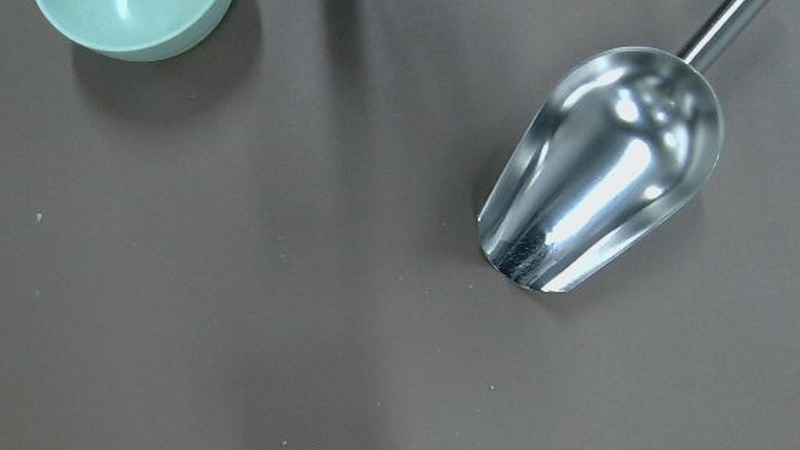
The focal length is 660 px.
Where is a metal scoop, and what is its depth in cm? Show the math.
Pixel: (623, 141)
Opposite edges: (601, 54), (705, 181)
Apparent size = √((705 − 601)² + (181 − 54)²) = 164 px
True size ≈ 9.2 cm
Distance from the camera = focal length × true size ÷ apparent size = 660 × 9.2 ÷ 164 = 37.0 cm
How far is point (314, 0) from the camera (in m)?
0.44
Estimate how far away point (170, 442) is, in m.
0.43
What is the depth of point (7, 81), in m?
0.47
